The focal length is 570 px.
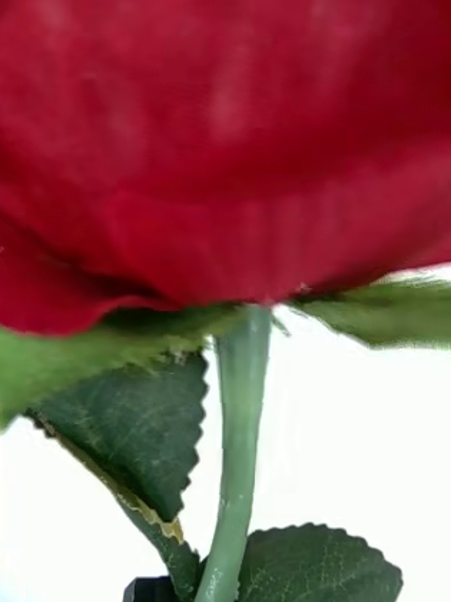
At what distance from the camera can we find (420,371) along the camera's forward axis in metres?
0.195

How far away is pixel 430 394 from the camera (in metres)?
0.198

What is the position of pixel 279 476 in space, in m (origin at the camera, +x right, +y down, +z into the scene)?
(0.019, 0.063, 0.202)

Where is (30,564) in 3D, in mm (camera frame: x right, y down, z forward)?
(-73, 99, 202)

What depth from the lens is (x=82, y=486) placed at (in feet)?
0.640

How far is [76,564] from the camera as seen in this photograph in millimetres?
204

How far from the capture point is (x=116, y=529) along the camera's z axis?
202 mm

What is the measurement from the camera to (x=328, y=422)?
0.647ft

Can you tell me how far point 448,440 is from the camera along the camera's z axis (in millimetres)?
205

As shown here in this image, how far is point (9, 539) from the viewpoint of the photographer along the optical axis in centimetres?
19.9

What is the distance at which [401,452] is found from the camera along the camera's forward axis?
0.204 m
